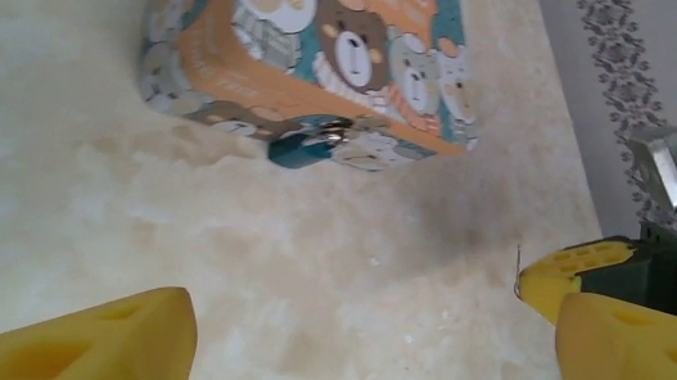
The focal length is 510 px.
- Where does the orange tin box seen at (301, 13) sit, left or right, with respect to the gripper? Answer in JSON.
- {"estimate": "left"}
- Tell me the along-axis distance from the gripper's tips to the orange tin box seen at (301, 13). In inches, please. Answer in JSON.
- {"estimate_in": 5.4}
